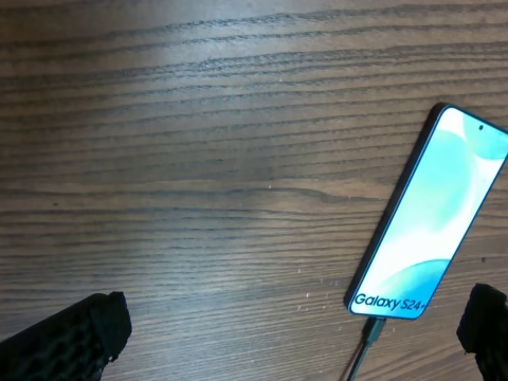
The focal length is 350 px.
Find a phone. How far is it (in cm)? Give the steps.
Position in the image: (463, 146)
Edge pixels: (378, 315), (477, 117)
Size in the image = √((477 - 378)² + (315 - 117)²) = 221 px
Physical size ≈ 15.6 cm
Depth = focal length × physical size / size in the image = 350 × 15.6 / 221 = 24.7 cm
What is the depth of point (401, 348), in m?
0.300
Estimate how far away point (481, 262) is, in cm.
29.4
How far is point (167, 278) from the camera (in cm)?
19.7
